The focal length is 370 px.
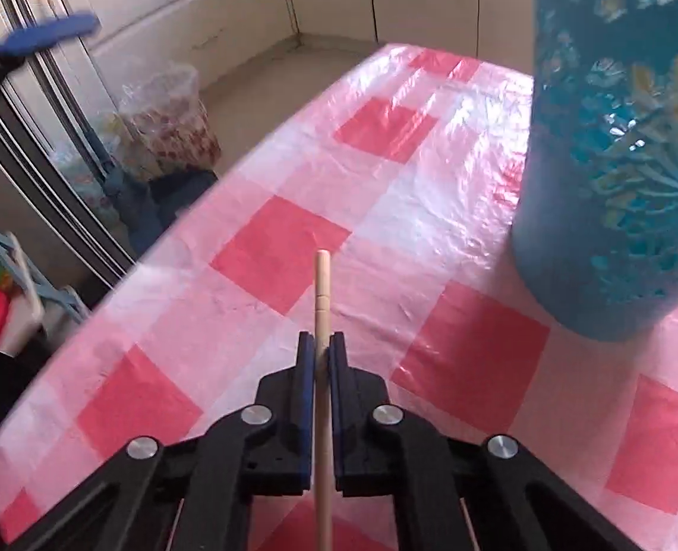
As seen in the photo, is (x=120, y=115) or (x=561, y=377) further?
(x=120, y=115)

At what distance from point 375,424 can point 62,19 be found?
0.723ft

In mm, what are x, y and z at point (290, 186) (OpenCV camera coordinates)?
(-28, -52, 207)

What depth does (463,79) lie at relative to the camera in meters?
0.25

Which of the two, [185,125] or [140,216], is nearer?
[140,216]

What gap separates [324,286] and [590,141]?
4.04 inches

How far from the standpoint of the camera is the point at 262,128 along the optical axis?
39.14 inches

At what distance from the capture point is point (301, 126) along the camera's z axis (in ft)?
0.76

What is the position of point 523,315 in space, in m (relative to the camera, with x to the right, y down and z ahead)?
(0.084, 0.019, 0.151)

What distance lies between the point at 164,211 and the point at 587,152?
0.92 m

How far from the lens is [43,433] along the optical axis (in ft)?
0.44

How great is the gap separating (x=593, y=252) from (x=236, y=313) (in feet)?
0.50

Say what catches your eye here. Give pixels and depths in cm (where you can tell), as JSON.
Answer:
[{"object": "teal openwork holder", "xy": [661, 142]}, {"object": "checked tablecloth", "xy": [418, 190], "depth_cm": 19.6}, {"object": "pale wooden chopstick", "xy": [322, 309]}]

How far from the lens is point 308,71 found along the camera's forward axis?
3.772 feet

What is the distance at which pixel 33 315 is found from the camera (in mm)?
304

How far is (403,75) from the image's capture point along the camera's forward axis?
258 mm

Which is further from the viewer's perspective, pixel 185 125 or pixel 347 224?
pixel 185 125

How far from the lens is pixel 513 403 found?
0.13 meters
